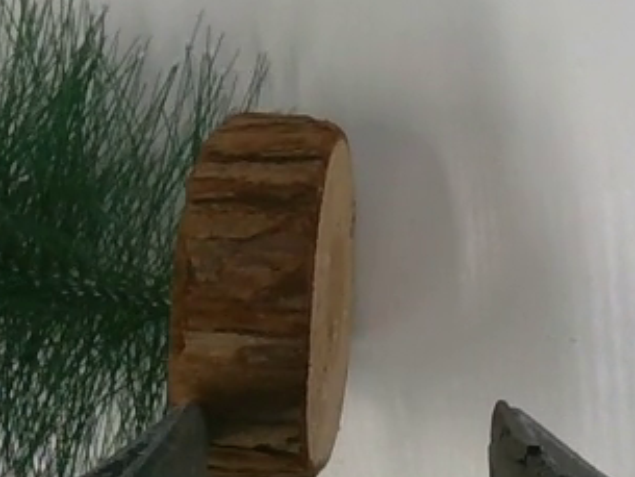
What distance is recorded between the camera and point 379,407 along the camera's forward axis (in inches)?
8.72

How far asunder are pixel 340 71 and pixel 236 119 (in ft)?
0.19

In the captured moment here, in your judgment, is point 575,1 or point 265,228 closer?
point 265,228

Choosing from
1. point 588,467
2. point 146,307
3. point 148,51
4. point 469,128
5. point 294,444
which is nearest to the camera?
point 588,467

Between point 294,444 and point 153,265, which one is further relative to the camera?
point 153,265

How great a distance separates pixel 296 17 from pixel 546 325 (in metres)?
0.10

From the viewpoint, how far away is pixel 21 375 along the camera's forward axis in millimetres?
186

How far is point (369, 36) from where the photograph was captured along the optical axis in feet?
0.72

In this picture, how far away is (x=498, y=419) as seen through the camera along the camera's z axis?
13.4cm

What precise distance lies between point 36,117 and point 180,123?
48mm

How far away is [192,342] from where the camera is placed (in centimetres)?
14.5

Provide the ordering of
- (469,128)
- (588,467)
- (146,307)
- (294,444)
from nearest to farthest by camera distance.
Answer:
(588,467)
(294,444)
(146,307)
(469,128)

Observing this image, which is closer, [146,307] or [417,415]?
[146,307]

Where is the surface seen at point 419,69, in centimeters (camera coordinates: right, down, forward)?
(2.7, -4.3, 21.4)

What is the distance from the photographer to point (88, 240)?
18.9cm

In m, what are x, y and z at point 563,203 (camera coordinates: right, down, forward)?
(0.062, -0.009, 0.203)

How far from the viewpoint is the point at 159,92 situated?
0.783 feet

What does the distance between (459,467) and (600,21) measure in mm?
119

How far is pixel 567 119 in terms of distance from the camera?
20.2 centimetres

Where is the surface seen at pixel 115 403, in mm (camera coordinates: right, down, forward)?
(-46, 38, 188)

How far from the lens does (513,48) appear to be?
0.21 metres

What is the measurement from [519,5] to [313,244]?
0.318 ft

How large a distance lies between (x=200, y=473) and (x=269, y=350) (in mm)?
24
